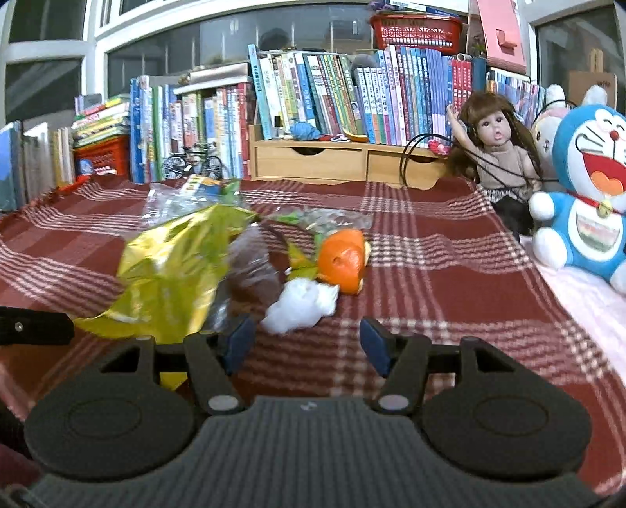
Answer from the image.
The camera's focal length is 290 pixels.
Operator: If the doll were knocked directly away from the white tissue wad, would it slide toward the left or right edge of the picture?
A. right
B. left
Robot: A
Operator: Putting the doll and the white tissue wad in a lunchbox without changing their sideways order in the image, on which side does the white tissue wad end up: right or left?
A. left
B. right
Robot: A
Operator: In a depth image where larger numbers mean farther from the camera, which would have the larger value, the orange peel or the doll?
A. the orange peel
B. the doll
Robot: B
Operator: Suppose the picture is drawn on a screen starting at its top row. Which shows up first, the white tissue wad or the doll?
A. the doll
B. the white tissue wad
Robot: A
